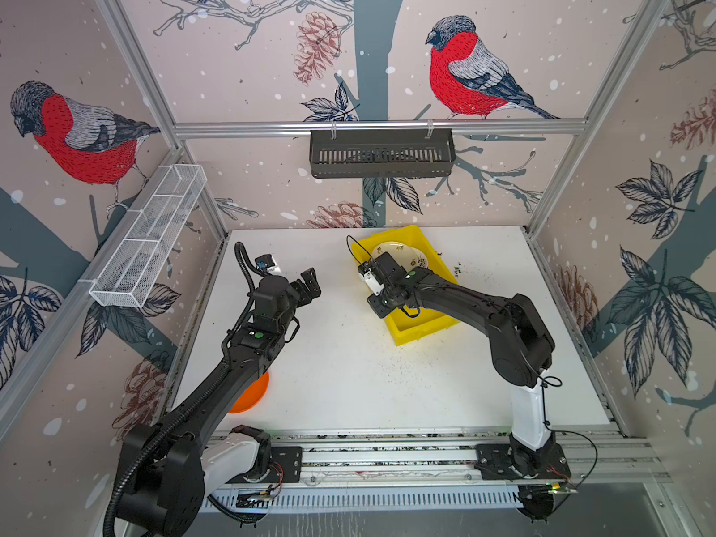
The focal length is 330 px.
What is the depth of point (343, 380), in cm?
87.8
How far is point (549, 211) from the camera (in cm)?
119.5
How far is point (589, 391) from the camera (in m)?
0.862
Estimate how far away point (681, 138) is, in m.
0.674
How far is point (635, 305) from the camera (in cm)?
79.6
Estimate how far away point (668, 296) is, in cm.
70.6
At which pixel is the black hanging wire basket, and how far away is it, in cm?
(336, 154), 96.9 cm
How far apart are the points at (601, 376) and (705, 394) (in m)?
0.306
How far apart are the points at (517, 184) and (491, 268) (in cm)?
31.4
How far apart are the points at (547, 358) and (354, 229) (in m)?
0.860
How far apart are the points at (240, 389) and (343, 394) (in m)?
0.378
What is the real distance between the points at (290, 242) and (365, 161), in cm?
41.5
